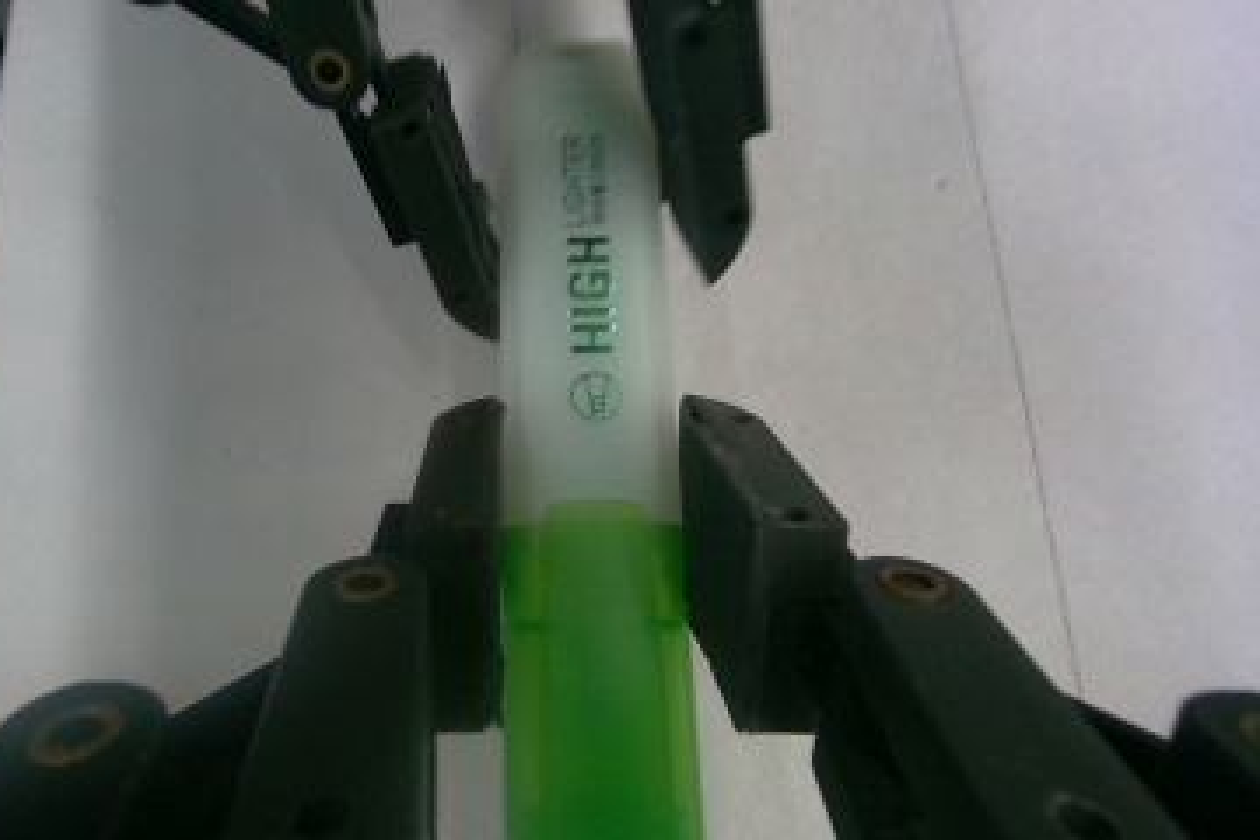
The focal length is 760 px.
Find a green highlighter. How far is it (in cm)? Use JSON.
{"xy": [593, 526], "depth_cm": 7.8}
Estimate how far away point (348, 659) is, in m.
0.059
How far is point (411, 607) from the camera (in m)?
0.066
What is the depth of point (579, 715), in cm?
7.4
